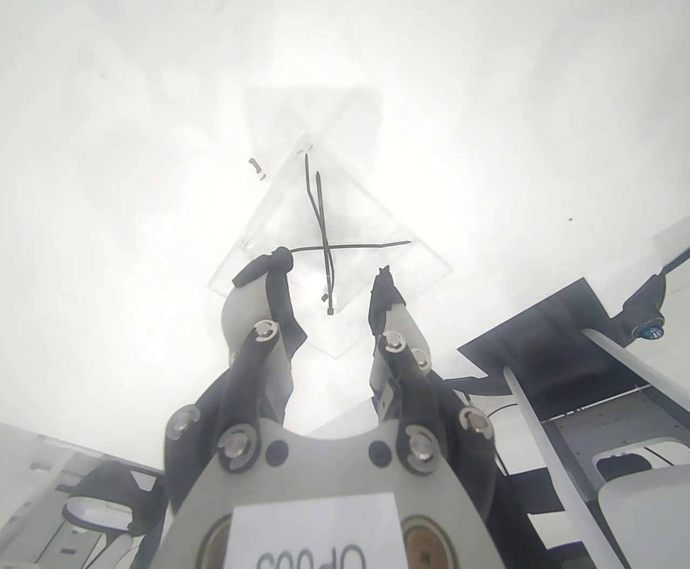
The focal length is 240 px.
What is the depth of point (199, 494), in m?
0.052
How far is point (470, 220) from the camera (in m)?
0.148
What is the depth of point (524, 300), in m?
0.179
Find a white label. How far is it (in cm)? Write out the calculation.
Pixel: (351, 532)
Opposite edges: (230, 531), (400, 531)
Size in pixels = 400 − 230 = 170 px
True size ≈ 3.2 cm
Distance from the camera = focal length × true size / size in pixels = 240 × 3.2 / 170 = 4.5 cm
